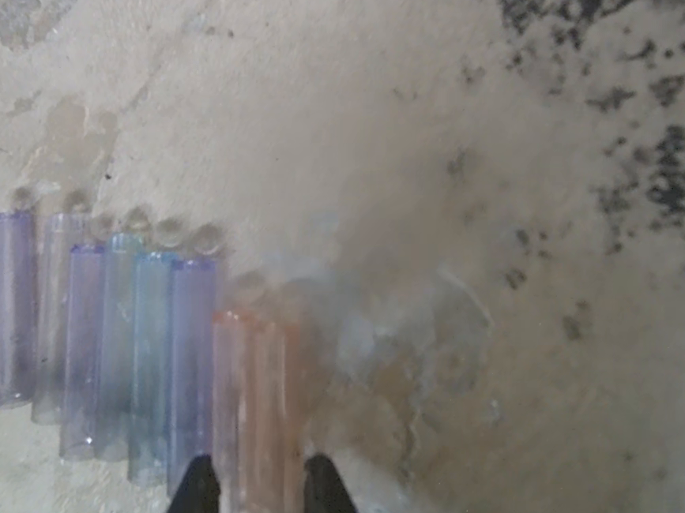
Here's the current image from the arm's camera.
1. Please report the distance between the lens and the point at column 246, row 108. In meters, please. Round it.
0.11m
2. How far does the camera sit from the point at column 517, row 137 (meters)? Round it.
0.10m
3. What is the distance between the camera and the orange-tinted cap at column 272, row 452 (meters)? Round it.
0.11m
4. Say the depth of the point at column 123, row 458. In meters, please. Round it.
0.13m
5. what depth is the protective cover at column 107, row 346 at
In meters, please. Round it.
0.12m
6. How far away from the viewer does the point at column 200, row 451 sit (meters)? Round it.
0.12m
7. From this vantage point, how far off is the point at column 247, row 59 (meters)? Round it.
0.11m
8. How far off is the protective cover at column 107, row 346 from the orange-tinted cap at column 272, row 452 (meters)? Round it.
0.05m
